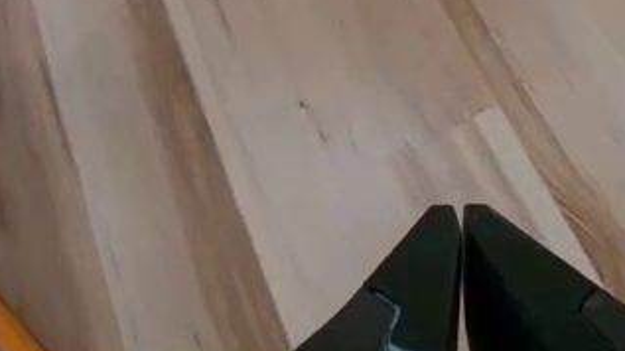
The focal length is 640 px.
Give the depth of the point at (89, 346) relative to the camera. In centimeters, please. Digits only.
20.2
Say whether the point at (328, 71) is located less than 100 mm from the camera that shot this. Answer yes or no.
no
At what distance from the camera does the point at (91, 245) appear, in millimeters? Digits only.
212
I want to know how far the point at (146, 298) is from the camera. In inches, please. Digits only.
8.0
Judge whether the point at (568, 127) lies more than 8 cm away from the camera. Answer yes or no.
yes
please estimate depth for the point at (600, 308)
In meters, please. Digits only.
0.066
